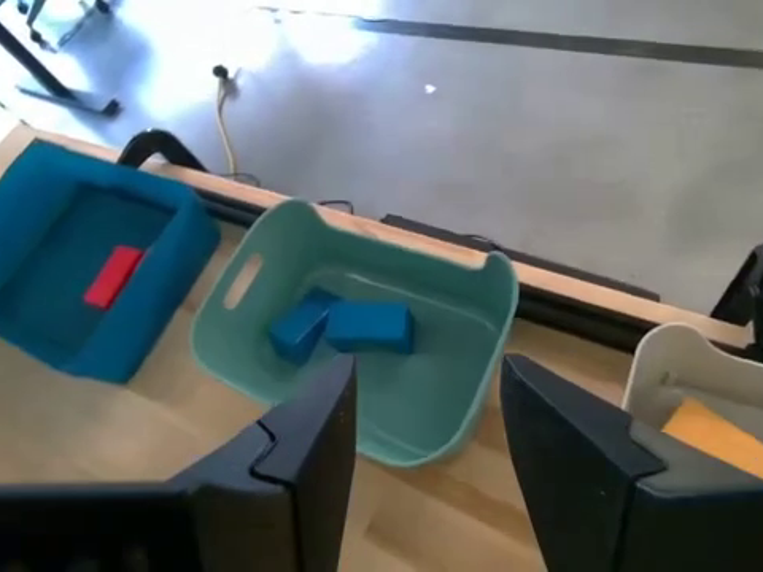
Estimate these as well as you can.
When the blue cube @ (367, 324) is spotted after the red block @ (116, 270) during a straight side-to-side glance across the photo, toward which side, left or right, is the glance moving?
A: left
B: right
B
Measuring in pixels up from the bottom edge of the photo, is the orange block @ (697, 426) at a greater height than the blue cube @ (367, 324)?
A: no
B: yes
A
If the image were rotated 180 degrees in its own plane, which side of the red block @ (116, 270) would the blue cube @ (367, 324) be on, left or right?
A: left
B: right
A
